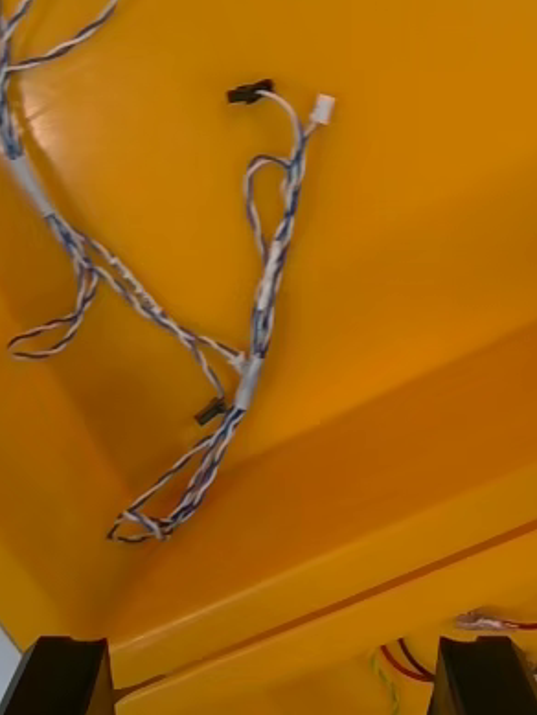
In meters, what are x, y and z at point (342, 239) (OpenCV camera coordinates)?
(0.023, -0.037, 0.224)

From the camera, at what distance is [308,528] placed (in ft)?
0.662

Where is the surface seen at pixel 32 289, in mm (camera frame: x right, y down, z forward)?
(-78, -23, 238)

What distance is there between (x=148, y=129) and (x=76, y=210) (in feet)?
0.114

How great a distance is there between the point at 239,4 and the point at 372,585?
0.165 meters

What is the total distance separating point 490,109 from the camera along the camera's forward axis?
20.6 cm

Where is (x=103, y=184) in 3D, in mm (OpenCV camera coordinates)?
(-51, -54, 223)

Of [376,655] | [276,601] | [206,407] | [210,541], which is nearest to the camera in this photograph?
[276,601]

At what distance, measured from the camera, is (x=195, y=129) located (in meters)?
0.215

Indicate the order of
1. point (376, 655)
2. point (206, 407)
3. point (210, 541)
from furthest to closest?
point (376, 655), point (206, 407), point (210, 541)

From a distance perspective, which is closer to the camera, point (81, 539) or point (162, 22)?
point (162, 22)

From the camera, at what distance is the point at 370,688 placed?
0.291 metres

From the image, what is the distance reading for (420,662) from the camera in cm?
28.4

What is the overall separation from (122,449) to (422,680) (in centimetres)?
14.7

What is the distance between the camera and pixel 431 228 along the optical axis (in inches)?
8.69

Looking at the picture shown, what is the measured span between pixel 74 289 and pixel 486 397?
0.134 metres

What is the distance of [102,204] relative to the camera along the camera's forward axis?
225mm

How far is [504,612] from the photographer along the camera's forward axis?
0.895ft

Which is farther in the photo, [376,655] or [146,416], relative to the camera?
[376,655]

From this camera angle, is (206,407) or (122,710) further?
(206,407)

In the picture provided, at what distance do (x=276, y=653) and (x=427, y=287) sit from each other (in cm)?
11.6

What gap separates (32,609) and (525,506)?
135 millimetres

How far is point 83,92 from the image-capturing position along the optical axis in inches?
8.39
